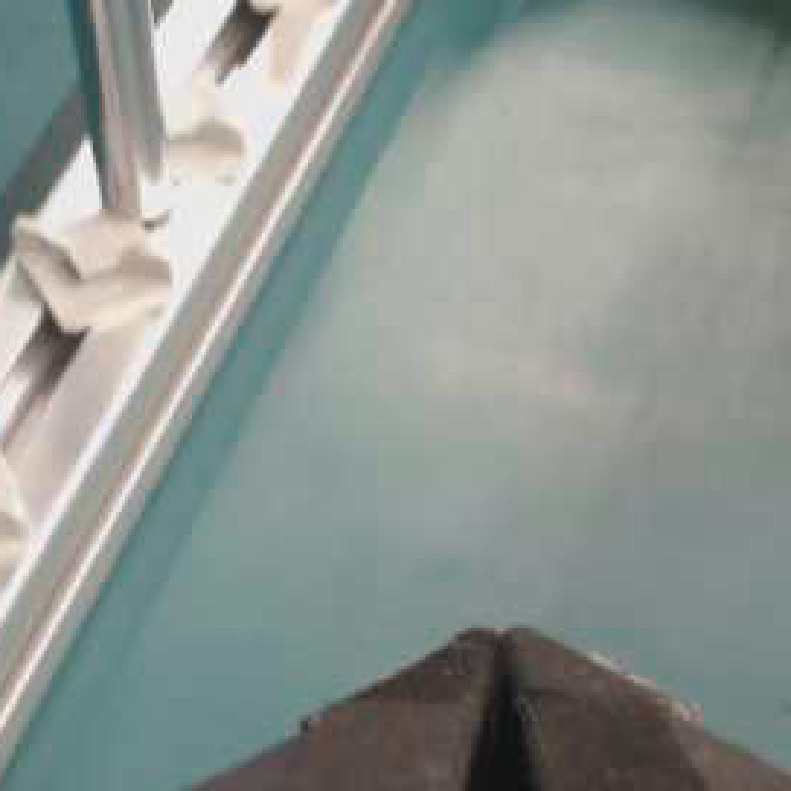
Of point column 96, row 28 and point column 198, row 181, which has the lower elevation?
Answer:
point column 198, row 181
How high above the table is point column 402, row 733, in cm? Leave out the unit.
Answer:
16.6
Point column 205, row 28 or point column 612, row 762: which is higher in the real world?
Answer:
point column 612, row 762
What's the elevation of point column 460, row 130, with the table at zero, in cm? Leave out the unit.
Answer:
0.0
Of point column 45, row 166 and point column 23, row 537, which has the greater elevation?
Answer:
point column 23, row 537
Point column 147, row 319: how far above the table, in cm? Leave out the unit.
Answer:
2.6
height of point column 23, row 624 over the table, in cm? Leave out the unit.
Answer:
1.8
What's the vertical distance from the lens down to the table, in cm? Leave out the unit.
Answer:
25.1
